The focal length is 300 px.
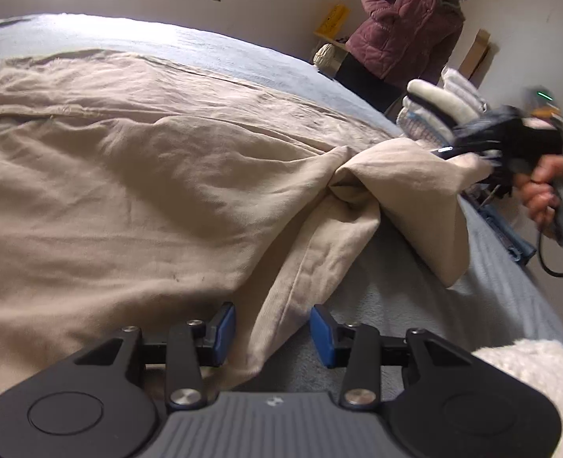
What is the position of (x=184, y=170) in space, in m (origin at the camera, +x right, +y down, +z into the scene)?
(-0.068, -0.042, 0.200)

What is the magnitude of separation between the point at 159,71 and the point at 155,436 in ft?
1.30

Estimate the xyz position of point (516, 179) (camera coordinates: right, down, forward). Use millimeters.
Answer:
(253, -56, 241)

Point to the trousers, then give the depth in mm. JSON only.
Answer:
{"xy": [121, 192], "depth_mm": 167}

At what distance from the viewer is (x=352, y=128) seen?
1.783ft

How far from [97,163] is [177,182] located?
2.34 inches

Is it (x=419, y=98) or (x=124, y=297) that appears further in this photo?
(x=419, y=98)

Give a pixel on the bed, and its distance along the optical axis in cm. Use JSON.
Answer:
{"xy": [489, 288], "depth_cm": 36.0}

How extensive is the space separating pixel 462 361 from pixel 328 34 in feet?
6.94

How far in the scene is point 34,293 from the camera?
0.332ft

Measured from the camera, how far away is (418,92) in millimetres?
670

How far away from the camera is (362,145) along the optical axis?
1.620 feet

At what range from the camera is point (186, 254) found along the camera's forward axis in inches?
6.45

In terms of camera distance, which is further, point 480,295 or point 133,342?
point 480,295

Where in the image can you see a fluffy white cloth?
[539,378]

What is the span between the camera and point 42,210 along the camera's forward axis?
130 millimetres

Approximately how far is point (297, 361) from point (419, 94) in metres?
0.77

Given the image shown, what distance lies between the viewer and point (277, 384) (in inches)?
5.48

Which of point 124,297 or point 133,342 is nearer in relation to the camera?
point 133,342

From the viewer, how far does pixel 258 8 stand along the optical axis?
4.591ft

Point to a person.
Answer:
(405, 22)
